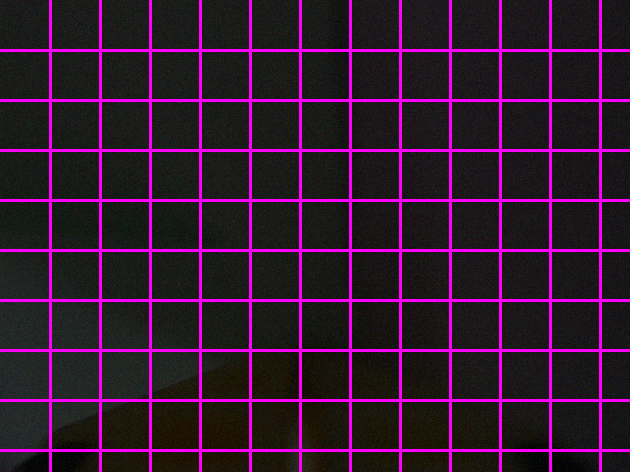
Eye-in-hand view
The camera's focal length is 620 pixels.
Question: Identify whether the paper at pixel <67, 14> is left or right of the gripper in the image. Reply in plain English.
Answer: My answer: left.

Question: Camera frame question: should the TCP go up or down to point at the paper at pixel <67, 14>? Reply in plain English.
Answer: Head up to aim at the paper at pixel <67, 14>.

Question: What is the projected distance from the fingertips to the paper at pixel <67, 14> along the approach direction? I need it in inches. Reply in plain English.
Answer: 1.1 inches more.

